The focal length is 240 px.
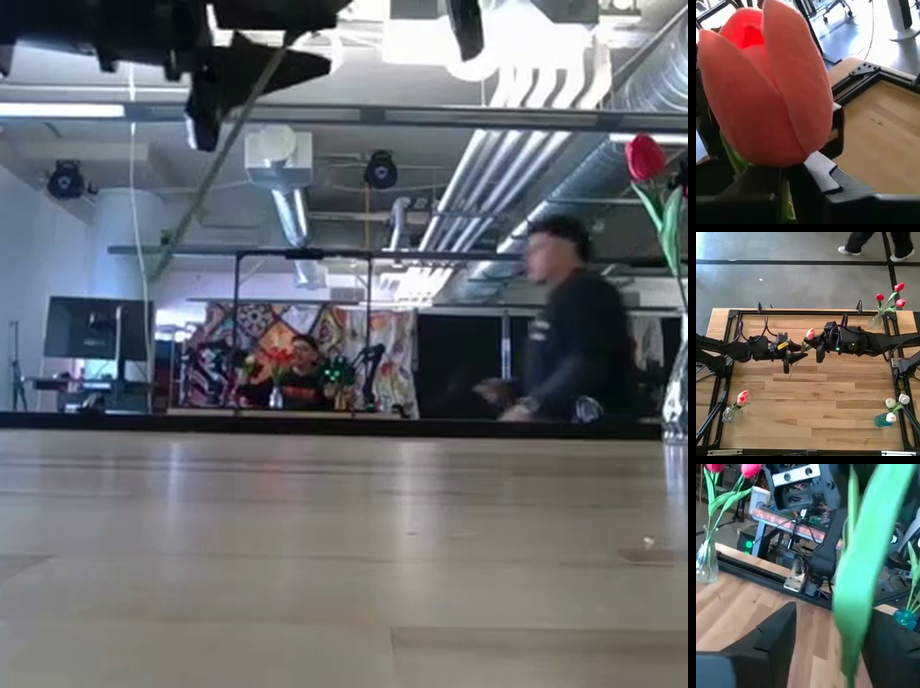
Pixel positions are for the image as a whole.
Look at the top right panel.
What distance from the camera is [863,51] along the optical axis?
8.328 feet

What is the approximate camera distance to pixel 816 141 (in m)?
0.08

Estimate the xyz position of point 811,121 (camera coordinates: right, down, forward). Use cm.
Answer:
(0.1, 0.3, 8.0)

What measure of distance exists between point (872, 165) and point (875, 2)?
128.24 inches

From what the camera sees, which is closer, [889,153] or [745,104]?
[745,104]

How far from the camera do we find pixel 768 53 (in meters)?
0.08

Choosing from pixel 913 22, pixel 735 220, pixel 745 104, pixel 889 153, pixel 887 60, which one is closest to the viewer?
pixel 735 220

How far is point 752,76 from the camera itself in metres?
0.07

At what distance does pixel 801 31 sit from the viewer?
3.11 inches

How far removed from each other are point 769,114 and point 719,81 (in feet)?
0.06

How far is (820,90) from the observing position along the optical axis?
0.08 m

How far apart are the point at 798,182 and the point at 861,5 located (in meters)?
3.72

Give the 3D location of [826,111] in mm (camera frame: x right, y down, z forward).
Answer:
(6, 0, 84)

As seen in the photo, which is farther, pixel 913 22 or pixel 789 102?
pixel 913 22

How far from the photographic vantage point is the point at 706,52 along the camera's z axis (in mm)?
75

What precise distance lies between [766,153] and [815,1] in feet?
12.40

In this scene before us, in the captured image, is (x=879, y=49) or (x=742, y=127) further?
(x=879, y=49)

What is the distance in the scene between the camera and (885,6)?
121.74 inches

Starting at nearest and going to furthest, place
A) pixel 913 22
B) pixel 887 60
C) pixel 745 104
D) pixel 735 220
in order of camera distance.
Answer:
pixel 735 220 < pixel 745 104 < pixel 887 60 < pixel 913 22

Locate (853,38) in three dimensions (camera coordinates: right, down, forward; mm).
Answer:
(496, -823, 2819)

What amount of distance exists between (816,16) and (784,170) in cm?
380.6

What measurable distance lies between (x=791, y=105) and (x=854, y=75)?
64.0 cm

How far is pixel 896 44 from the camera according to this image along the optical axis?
2.41 meters
